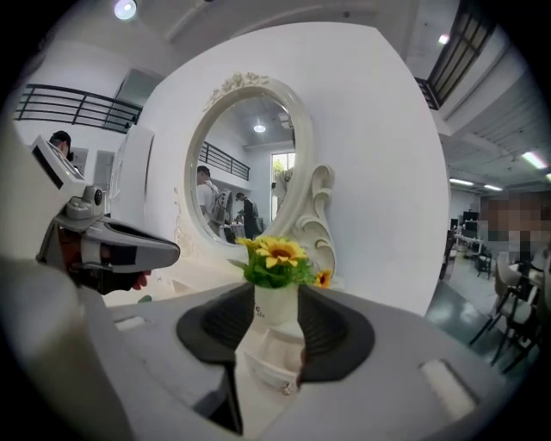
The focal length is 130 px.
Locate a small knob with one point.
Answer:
(283,390)

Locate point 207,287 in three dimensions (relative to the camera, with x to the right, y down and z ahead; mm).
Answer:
(-198, 191, 327)

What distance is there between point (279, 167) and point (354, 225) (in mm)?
253

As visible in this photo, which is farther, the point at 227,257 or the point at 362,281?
the point at 227,257

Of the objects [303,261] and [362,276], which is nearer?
[303,261]

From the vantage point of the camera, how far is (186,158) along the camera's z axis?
0.453 m

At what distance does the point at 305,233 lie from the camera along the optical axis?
0.313 metres

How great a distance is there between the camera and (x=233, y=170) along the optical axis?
0.437 meters

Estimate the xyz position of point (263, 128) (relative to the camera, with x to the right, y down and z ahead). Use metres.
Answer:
(-0.044, -0.304, 0.373)

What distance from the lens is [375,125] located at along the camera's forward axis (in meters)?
0.246

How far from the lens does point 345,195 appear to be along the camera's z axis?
28.5 cm

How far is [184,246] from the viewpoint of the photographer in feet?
1.592

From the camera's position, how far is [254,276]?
0.224 metres

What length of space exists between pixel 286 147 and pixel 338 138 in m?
0.145

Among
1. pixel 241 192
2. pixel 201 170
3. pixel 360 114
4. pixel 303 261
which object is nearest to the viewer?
pixel 303 261

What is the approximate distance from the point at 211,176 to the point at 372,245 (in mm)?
582

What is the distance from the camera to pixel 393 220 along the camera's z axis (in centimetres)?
25.5

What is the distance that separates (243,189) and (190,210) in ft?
0.800
